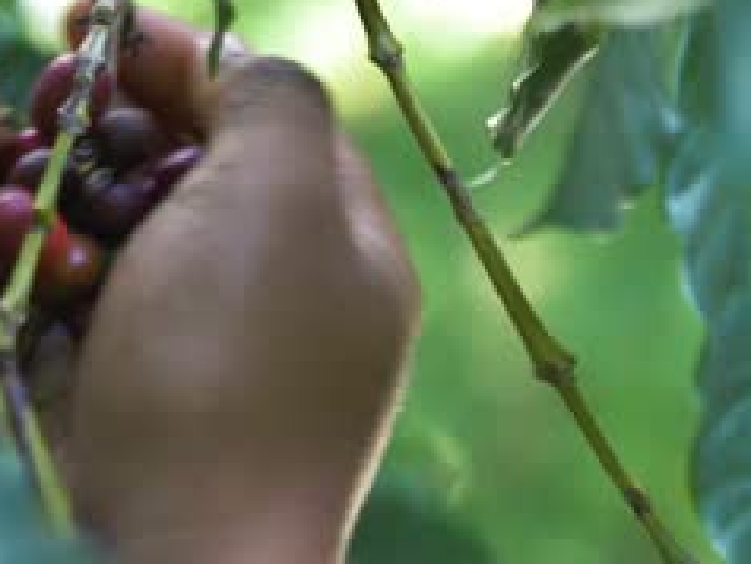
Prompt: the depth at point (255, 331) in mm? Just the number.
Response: 620

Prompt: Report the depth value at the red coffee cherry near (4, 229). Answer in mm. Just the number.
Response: 645

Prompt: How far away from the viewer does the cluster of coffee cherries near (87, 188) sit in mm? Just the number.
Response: 667

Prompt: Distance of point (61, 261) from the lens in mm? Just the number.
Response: 645

